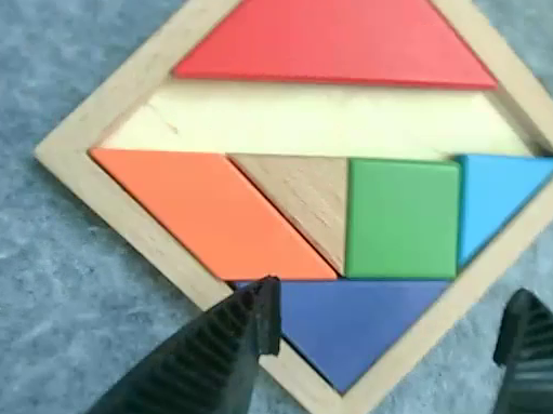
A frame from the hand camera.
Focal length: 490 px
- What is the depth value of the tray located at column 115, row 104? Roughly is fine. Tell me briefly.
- I'd say 14 cm.
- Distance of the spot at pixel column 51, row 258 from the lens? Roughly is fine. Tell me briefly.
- Roughly 15 cm from the viewpoint.
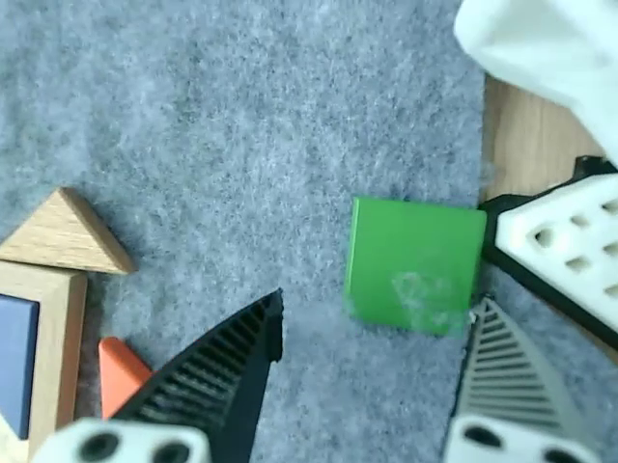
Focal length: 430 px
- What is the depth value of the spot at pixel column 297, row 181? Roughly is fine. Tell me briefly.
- I'd say 12 cm.
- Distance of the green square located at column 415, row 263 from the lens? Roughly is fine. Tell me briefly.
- Roughly 12 cm from the viewpoint.
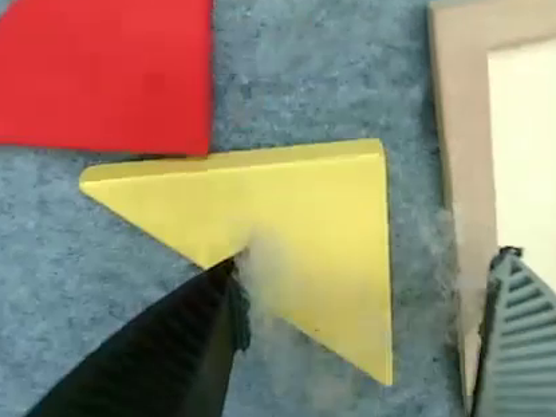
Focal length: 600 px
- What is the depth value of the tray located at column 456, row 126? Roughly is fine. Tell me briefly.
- I'd say 12 cm.
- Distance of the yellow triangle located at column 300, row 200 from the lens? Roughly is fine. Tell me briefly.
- Roughly 13 cm from the viewpoint.
